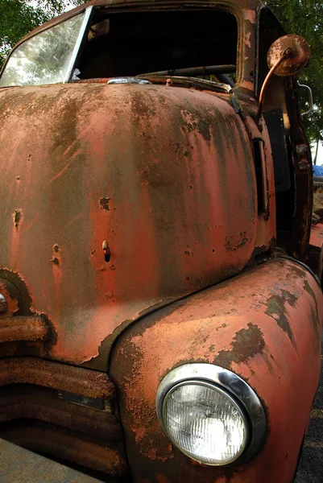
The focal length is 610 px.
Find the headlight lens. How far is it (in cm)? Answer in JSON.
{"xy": [211, 414], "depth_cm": 106.6}
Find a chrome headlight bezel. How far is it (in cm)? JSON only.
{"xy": [230, 392], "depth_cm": 104.8}
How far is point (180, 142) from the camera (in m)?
1.315
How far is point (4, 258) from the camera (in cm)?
127.9
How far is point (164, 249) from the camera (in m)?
1.269
